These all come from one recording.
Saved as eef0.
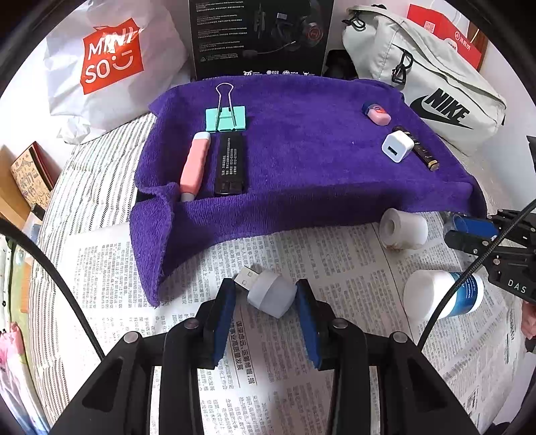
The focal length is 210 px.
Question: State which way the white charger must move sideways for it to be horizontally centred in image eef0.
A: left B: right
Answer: A

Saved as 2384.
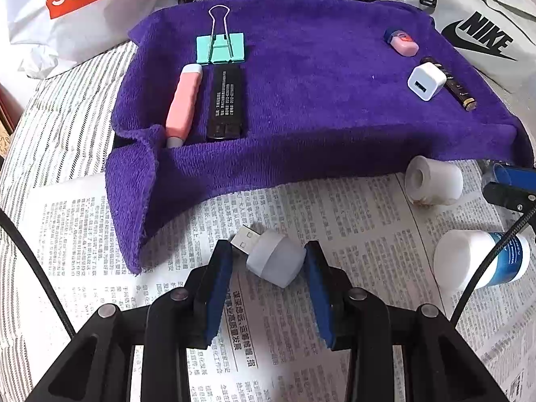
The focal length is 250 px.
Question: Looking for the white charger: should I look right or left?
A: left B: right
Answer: B

